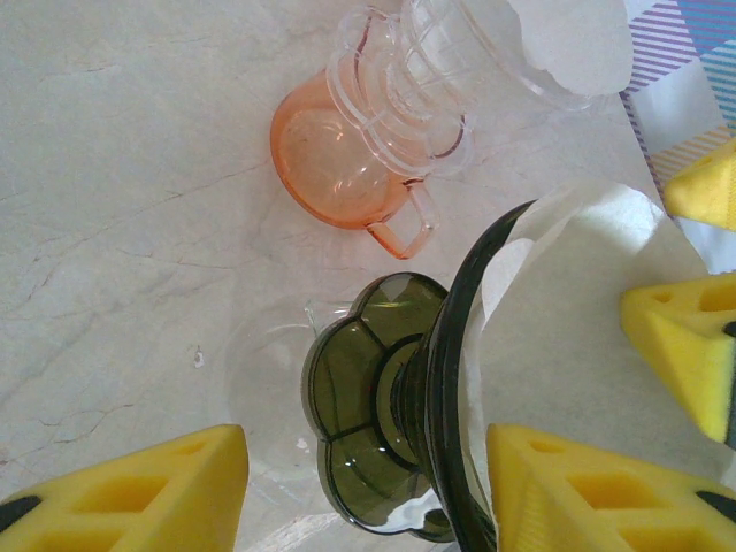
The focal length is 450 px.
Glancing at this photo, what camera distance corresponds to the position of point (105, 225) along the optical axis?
23.0cm

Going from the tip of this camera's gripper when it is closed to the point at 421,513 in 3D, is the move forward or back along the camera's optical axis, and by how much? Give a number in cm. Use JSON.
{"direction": "forward", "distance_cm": 5.8}

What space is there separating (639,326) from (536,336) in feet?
0.091

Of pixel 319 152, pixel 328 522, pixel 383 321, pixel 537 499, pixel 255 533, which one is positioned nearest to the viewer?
pixel 537 499

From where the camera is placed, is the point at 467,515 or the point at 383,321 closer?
the point at 467,515

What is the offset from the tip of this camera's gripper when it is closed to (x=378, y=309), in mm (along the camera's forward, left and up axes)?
(74, -6, 23)

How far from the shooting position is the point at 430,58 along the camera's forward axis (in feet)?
0.576

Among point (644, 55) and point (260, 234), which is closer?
point (260, 234)

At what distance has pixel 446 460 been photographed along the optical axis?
3.42 inches

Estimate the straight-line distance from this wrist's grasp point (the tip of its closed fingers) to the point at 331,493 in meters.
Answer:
0.061

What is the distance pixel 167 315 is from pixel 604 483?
0.711ft

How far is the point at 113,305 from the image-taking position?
0.224 metres

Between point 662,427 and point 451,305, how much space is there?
0.274 feet

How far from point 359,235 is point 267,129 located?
92 millimetres

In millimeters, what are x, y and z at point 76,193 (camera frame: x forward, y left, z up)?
(226, 144, 42)

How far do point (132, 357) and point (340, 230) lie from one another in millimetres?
147

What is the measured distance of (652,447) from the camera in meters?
0.126

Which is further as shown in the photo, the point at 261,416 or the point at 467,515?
the point at 261,416

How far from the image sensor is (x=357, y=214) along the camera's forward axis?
11.36 inches

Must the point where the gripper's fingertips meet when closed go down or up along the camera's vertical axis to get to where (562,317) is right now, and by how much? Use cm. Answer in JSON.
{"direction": "up", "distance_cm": 2.4}

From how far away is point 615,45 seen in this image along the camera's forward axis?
18.1cm

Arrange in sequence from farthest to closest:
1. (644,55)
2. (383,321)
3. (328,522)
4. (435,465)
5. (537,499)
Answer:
(644,55) > (328,522) > (383,321) > (435,465) > (537,499)

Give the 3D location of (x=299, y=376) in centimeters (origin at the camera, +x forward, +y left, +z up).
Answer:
(26.6, 3.6, -5.8)

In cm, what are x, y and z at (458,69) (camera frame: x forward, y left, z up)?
(17.0, -3.7, 7.9)

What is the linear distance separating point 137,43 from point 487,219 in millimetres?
283

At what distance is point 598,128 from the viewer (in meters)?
0.530

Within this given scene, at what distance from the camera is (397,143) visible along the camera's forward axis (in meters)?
0.221
